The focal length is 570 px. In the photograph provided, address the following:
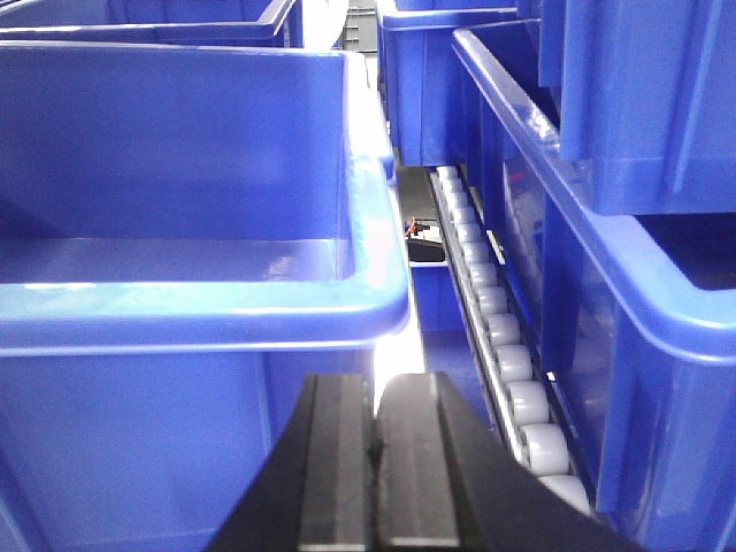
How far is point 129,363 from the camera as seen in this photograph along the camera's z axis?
0.181m

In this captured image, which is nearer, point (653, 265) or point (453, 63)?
point (653, 265)

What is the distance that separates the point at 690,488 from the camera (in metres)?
0.234

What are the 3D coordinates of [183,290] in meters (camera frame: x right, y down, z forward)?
(-0.056, 0.010, 0.174)

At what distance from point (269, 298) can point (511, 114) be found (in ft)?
0.769

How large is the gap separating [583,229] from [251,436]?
15.6 centimetres

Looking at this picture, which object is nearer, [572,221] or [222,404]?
[222,404]

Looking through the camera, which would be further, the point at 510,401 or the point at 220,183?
the point at 220,183

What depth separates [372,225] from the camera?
212 millimetres

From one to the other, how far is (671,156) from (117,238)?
0.458 meters

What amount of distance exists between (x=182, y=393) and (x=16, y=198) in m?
0.400

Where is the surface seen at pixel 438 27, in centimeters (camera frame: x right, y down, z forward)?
(7.2, -23.3, 57.8)

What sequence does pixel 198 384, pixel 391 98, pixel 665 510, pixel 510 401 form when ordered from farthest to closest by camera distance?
pixel 391 98
pixel 510 401
pixel 665 510
pixel 198 384

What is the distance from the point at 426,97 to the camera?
0.633 m

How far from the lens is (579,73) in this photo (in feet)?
0.749

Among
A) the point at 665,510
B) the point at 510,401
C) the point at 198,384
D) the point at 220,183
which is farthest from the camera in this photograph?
the point at 220,183

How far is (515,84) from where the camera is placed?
38.9 cm

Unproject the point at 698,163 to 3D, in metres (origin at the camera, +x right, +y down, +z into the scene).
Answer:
(0.126, -0.035, 0.218)

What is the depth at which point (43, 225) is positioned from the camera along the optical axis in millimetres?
511

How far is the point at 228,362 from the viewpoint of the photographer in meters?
0.182

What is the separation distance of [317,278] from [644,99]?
0.318 meters

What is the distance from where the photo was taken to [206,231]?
0.521 meters

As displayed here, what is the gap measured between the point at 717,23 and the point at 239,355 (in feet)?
0.637
